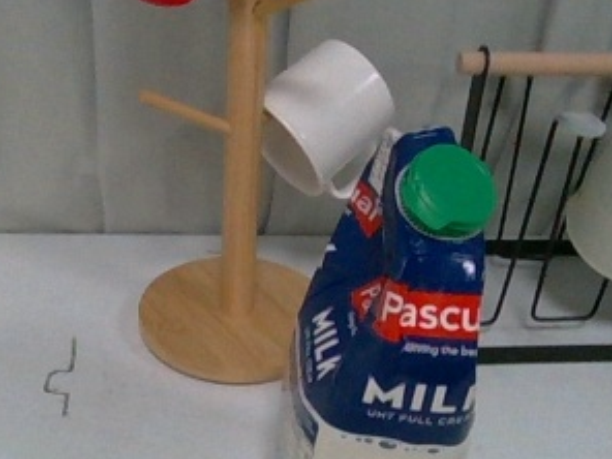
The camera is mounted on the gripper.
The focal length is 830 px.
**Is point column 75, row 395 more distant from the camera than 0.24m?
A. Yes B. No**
A

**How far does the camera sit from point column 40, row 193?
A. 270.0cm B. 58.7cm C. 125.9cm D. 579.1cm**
B

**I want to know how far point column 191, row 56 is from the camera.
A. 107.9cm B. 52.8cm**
B

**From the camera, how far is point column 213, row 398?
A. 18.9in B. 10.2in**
A

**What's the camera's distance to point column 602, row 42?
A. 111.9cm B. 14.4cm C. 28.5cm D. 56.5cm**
D

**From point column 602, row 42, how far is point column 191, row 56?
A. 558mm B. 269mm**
B

